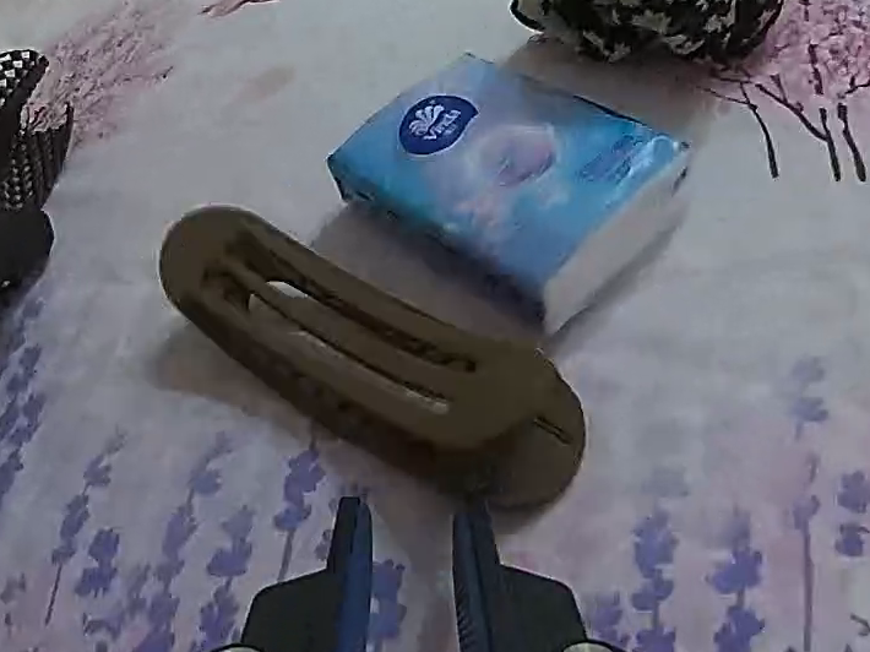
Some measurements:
Hauling the brown hair clip over to the blue tissue pack, which side of the brown hair clip is the trailing side, right or left?
left

If the blue tissue pack and the brown hair clip traded places, would the blue tissue pack end up to the left or right of the brown hair clip?
left

